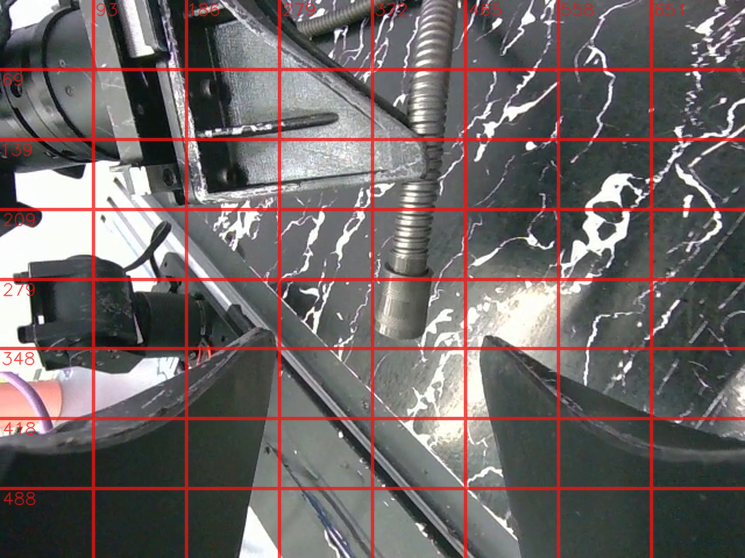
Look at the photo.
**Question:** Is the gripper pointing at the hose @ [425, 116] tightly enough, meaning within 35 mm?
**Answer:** Nope.

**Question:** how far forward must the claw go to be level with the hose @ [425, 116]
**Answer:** 67 mm.

